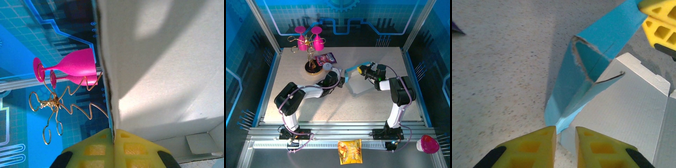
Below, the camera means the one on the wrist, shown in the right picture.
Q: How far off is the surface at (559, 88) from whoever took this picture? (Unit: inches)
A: 4.3
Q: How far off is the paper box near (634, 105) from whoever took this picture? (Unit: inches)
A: 9.2
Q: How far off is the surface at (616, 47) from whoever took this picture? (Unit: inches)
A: 3.2
